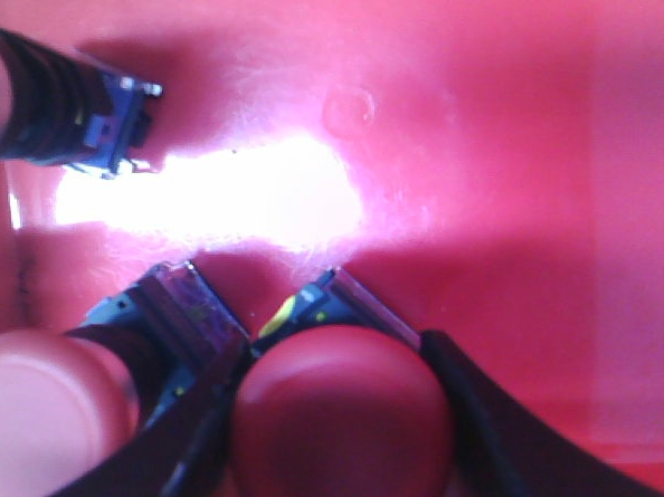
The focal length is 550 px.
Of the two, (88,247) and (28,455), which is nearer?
(28,455)

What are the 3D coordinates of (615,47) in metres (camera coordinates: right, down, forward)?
(0.079, -0.056, 0.154)

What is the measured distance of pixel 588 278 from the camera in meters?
0.16

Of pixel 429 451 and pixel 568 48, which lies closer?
pixel 429 451

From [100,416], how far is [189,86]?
105 millimetres

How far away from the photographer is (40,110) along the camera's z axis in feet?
0.41

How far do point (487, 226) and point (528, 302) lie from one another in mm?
26

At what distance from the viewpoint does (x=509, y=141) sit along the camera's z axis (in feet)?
0.53

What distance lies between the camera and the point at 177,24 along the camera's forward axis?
0.17m

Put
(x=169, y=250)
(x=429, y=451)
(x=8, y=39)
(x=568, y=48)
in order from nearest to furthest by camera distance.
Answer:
(x=429, y=451)
(x=8, y=39)
(x=568, y=48)
(x=169, y=250)

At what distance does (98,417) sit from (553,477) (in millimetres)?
79

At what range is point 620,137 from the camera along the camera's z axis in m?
0.16

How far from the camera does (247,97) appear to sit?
0.552ft

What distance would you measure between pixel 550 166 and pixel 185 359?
0.378 feet

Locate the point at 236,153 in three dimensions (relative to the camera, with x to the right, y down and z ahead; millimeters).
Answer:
(-30, -30, 171)

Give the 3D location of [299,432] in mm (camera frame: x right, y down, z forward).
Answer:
(-5, 28, 86)

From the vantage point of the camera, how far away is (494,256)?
16.7cm

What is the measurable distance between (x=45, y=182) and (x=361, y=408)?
14.3cm

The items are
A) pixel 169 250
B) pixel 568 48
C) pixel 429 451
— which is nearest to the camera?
pixel 429 451

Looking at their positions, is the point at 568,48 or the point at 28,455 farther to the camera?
the point at 568,48

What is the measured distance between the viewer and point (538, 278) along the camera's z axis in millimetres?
166

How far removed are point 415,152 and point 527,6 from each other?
0.167 feet

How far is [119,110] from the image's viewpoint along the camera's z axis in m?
0.15
